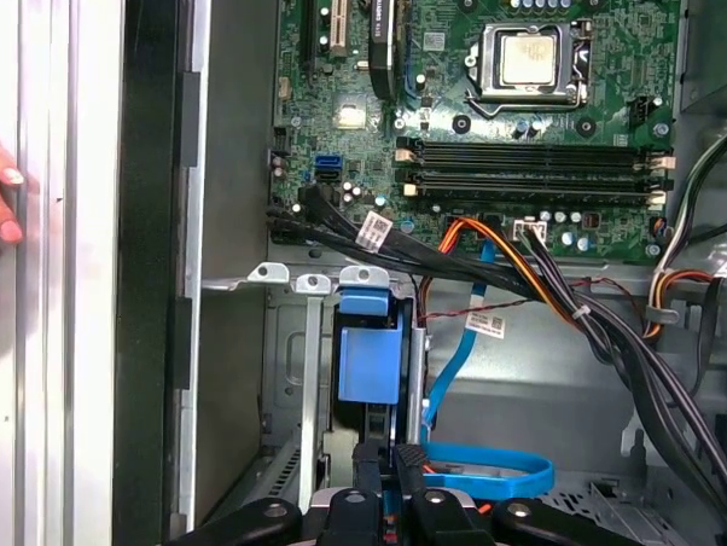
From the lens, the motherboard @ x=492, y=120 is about 30.1 centimetres away.
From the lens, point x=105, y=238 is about 34.8 centimetres away.
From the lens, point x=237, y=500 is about 24.6 centimetres away.
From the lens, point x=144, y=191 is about 15.8 centimetres away.
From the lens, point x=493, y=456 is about 20.5 centimetres away.
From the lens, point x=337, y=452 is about 17.6 centimetres away.
